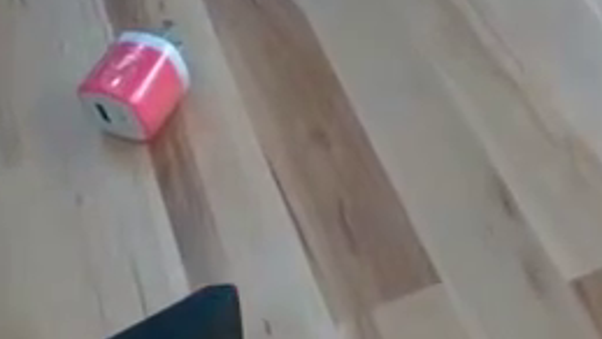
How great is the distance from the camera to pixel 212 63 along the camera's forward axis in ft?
1.170

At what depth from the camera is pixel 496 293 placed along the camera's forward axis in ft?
0.902

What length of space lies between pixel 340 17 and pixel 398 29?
29 millimetres

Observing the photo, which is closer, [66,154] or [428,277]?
[428,277]

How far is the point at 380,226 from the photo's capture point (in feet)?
0.975

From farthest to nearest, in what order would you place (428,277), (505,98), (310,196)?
(505,98) > (310,196) > (428,277)

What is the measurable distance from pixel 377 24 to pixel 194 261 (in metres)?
0.148

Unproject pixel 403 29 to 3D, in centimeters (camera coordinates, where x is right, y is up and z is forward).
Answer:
(5.0, 6.8, 36.2)

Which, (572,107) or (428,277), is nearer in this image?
(428,277)

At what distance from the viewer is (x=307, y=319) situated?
277mm

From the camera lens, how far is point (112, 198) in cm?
31.6

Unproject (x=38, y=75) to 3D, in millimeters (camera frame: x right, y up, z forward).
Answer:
(-114, 42, 360)

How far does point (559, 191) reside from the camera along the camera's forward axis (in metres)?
0.300

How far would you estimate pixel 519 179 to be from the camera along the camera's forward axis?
11.99 inches

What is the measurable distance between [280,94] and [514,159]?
10.7 centimetres

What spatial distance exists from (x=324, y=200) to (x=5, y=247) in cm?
12.1

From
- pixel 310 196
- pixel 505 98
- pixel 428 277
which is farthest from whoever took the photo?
pixel 505 98

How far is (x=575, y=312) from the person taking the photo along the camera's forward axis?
0.877 ft

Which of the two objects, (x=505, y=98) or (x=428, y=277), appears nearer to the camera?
(x=428, y=277)

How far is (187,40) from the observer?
0.367m

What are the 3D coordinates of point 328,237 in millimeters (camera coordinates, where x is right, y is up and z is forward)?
(12, -27, 296)

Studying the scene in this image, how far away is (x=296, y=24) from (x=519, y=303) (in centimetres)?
17.4

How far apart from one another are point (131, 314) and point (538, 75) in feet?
0.662
